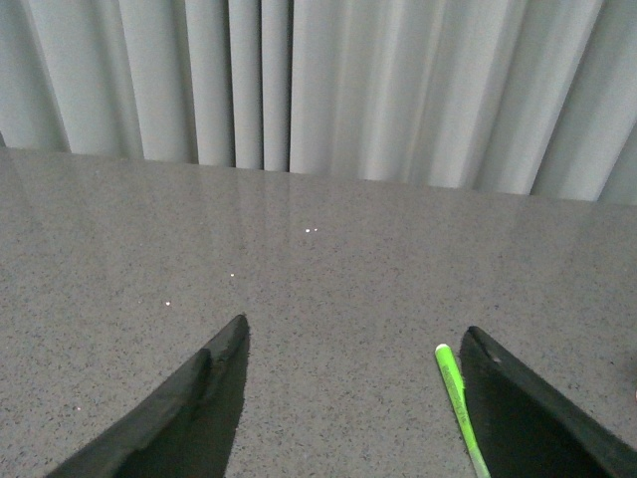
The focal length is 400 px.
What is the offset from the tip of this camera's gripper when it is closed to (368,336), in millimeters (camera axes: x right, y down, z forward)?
(41, 69, 290)

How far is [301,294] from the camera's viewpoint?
0.44 metres

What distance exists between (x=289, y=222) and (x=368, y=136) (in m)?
0.22

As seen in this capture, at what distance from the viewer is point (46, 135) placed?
2.439 feet

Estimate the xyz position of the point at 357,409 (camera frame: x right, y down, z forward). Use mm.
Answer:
(32, 135, 323)

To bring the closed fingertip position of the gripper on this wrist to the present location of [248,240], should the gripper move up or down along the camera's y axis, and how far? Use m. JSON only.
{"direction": "up", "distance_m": 0.027}

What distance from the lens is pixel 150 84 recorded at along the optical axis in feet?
2.10

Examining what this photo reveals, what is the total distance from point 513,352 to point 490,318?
1.83 inches

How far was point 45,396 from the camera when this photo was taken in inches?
12.63

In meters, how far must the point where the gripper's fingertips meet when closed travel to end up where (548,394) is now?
0.04

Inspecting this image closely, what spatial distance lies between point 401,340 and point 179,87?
21.46 inches

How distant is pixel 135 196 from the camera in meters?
0.61

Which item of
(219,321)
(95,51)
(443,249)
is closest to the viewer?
(219,321)

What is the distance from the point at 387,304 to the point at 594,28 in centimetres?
52.2

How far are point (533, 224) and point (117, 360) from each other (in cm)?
57.4

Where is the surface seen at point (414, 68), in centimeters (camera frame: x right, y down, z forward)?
(14.8, -27.1, 60.7)

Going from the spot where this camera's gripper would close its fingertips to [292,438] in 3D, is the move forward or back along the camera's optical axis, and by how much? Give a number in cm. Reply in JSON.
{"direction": "forward", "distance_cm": 19.9}

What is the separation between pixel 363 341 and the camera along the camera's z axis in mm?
386

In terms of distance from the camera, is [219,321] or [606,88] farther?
[606,88]

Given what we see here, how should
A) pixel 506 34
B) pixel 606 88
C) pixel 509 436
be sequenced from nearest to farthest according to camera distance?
pixel 509 436, pixel 506 34, pixel 606 88

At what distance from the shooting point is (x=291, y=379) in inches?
13.59

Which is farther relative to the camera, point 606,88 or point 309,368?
point 606,88

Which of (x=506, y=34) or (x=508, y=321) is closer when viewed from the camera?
(x=508, y=321)

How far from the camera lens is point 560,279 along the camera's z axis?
1.585 feet

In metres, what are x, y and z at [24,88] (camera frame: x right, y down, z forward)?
(-0.514, -0.274, 0.690)

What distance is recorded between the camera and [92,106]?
0.69m

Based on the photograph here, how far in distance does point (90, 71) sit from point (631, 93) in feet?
2.81
